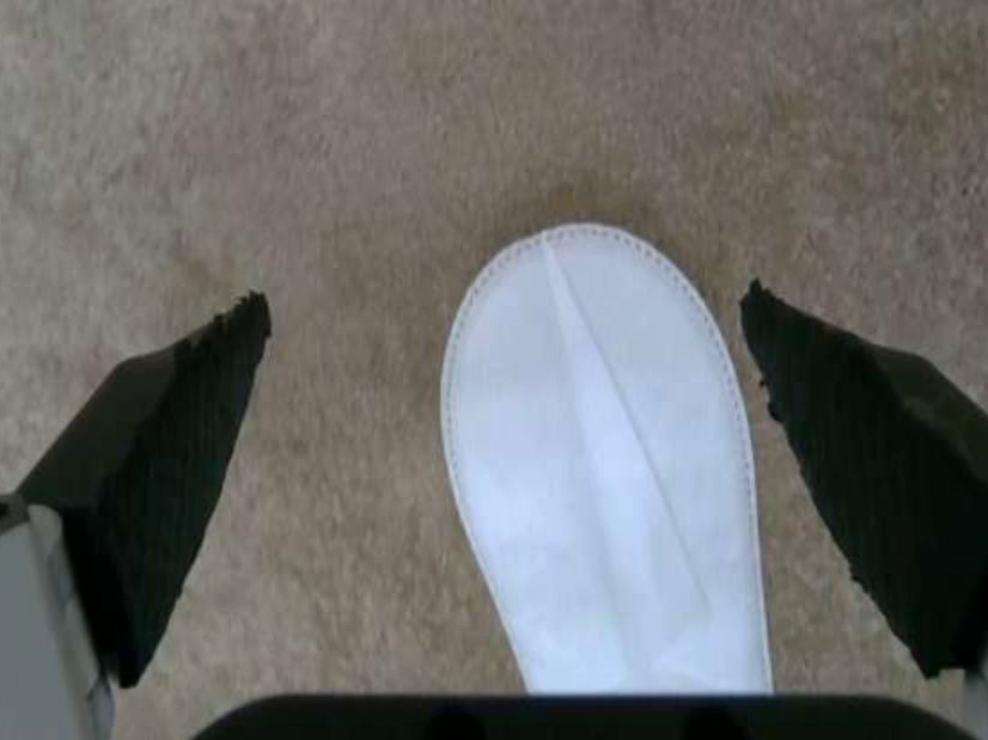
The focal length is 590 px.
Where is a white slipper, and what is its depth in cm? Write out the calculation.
Pixel: (598, 448)
Opposite edges: (451, 477), (750, 451)
Span in the image = √((750 - 451)² + (477 - 451)²) = 300 px
True span ≈ 11.5 cm
Distance from the camera = focal length × true span / span in the image = 590 × 11.5 / 300 = 22.6 cm
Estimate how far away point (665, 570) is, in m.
0.228
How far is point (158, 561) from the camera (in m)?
0.084
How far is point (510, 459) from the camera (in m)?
0.233
